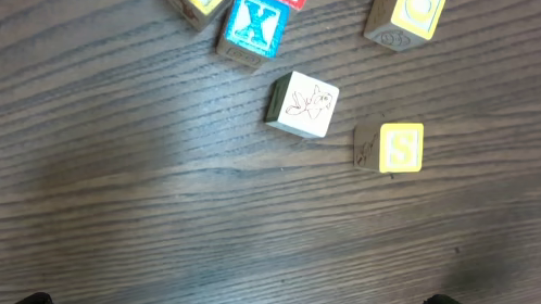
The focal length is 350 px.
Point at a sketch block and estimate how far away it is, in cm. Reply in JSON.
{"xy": [303, 100], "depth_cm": 20.1}
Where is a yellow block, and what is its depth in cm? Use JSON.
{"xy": [400, 134], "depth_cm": 21.5}
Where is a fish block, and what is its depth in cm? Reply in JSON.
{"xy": [404, 13], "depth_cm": 20.5}
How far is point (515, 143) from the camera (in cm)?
27.0
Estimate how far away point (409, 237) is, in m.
0.263
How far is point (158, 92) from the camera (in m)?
0.214
